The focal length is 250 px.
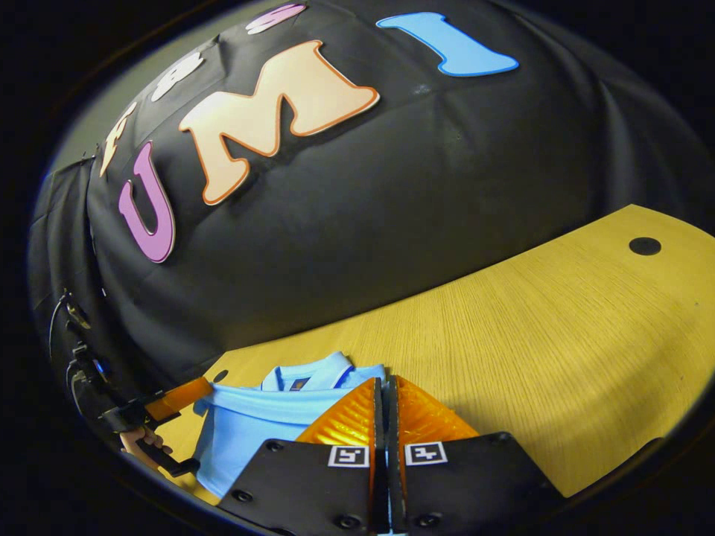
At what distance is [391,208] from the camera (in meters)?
0.345

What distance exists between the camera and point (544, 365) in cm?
14.3

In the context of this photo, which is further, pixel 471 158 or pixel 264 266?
pixel 264 266

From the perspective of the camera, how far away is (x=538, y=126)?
239 mm

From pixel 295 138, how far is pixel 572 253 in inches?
18.82

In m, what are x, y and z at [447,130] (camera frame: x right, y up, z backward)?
(0.126, 0.236, -0.282)

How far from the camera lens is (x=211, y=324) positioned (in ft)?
1.649

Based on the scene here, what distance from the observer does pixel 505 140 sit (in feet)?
0.877

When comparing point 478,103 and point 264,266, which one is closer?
point 478,103

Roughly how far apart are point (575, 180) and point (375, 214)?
14.82 inches

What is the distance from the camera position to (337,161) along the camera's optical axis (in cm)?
32.6

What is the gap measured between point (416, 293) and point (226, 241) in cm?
36.8

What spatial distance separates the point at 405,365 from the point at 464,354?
7.0 cm

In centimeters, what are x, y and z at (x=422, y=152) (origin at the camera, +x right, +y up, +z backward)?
(9.0, 19.3, -30.3)

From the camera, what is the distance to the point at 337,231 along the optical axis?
14.62 inches

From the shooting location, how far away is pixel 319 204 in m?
0.356

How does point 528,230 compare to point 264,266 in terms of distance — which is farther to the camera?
point 264,266

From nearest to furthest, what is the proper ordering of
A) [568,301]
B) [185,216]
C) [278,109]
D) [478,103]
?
[568,301] → [478,103] → [278,109] → [185,216]

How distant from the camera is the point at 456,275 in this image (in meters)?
0.376

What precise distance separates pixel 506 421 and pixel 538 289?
0.655ft

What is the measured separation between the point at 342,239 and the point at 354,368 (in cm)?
22.0

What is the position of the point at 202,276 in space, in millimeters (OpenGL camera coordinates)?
(-343, -18, -443)

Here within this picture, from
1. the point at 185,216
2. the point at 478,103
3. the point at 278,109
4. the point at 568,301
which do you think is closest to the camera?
the point at 568,301
